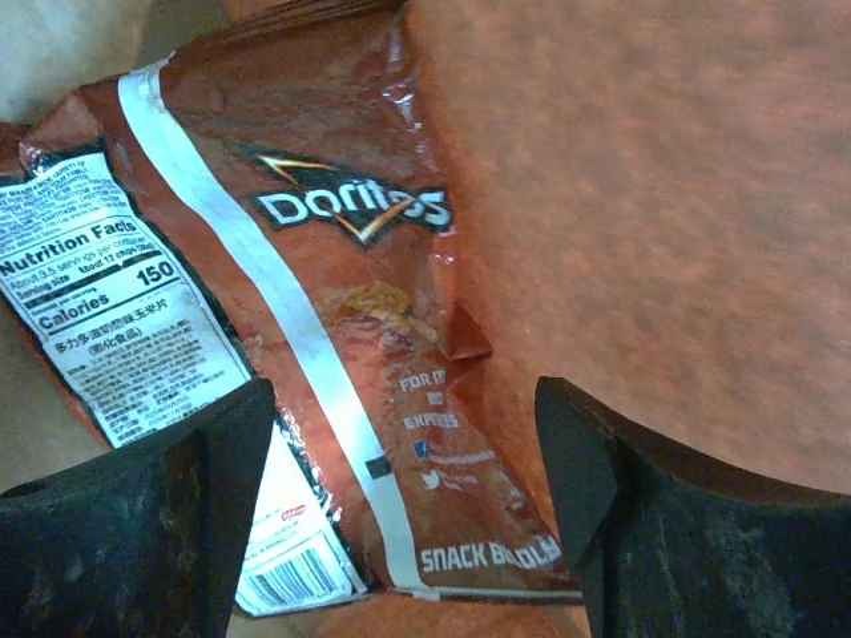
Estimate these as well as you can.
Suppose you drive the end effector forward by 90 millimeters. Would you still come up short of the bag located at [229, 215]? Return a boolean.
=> False
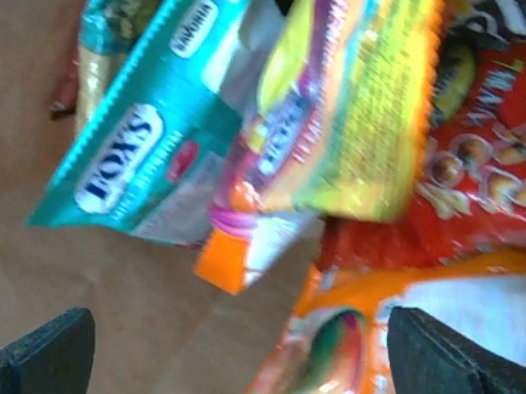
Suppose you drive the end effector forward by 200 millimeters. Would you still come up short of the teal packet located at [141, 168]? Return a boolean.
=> False
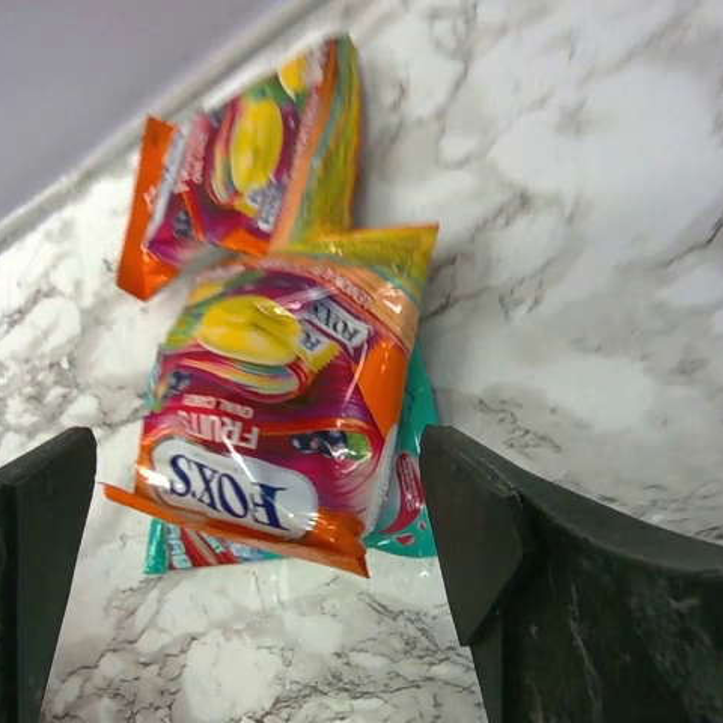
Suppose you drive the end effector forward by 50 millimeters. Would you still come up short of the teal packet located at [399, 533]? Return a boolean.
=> False
